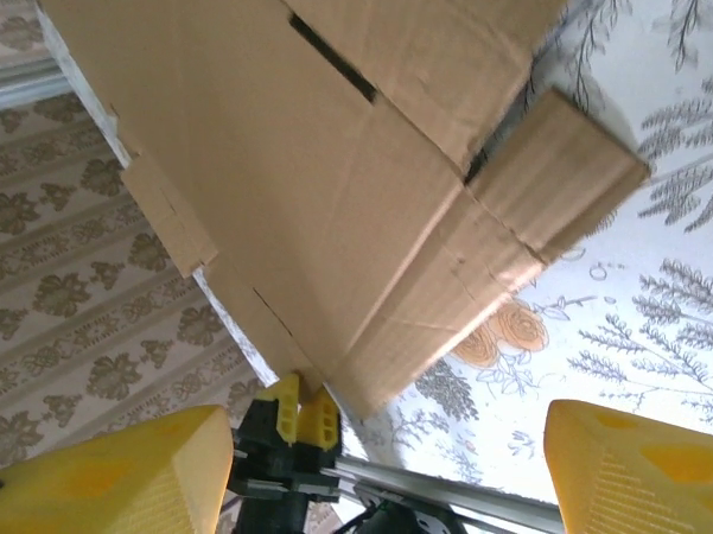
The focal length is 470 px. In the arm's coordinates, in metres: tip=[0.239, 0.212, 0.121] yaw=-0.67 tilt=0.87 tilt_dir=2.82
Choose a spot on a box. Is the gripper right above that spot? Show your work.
Box: at (320, 178)
Spot straight below the gripper: (638, 208)
Error right in the picture ≈ -0.147 m
Error up in the picture ≈ -0.045 m, ignoring height (the point only appears above the landing spot because of the viewpoint)
Picture right, in the arm's axes = (cos(yaw), sin(yaw)) = (cos(-0.67), sin(-0.67)) = (0.784, -0.621)
Picture up, in the arm's axes = (-sin(yaw), cos(yaw)) = (0.621, 0.784)
Move = error right · picture right + error up · picture up = -0.147 · (0.784, -0.621) + (-0.045) · (0.621, 0.784) = (-0.143, 0.056) m
Goal = tip + move = (0.239, 0.212) + (-0.143, 0.056) = (0.096, 0.268) m
Distance to move = √((-0.143)² + 0.056²) = 0.154 m
Lined up (within 0.02 m)? 0.154 ≥ 0.02, so no
